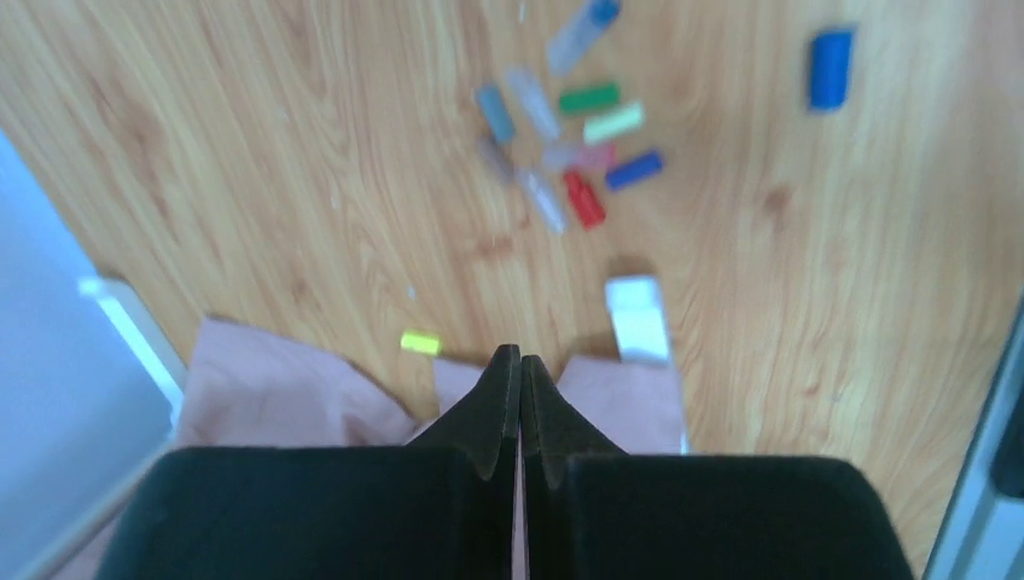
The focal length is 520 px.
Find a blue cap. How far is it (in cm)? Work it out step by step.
Location: (833, 42)
Opposite edges: (811, 68), (849, 70)
Apparent size = sqrt((849 - 811)^2 + (70 - 68)^2) = 38 px
Physical size: about 1.5 cm
Distance from the camera = focal length * physical size / apparent size = 520 * 1.5 / 38 = 20.5 cm
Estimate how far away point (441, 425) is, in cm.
9.0
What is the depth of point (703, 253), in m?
0.299
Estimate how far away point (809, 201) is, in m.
0.266
